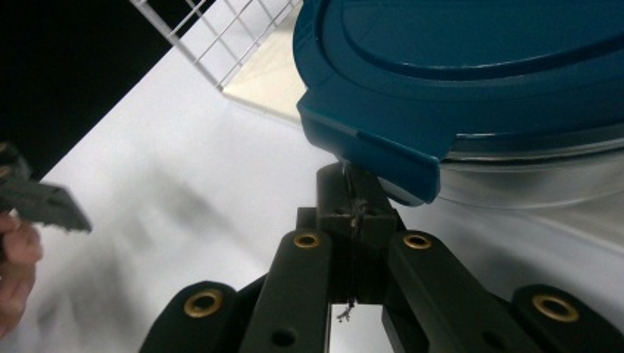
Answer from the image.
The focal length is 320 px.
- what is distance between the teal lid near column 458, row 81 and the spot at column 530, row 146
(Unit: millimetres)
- 25 millimetres.
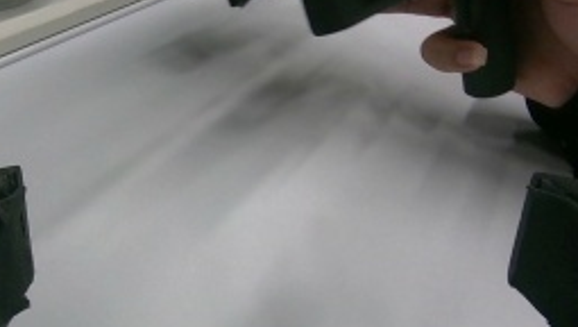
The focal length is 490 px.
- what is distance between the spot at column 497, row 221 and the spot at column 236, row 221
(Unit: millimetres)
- 143 millimetres.
